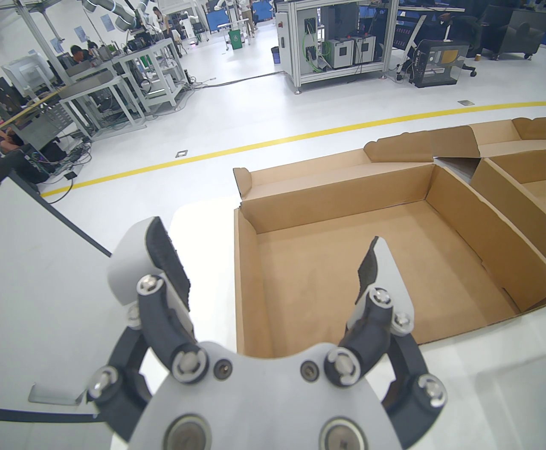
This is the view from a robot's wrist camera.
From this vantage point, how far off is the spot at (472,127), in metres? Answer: 0.47m.
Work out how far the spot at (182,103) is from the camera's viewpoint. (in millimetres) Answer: 3452mm.
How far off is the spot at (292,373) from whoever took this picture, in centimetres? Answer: 6cm.
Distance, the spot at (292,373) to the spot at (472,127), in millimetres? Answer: 725mm.
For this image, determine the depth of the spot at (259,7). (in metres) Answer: 4.94m.
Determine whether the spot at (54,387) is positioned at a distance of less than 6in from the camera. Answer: No.
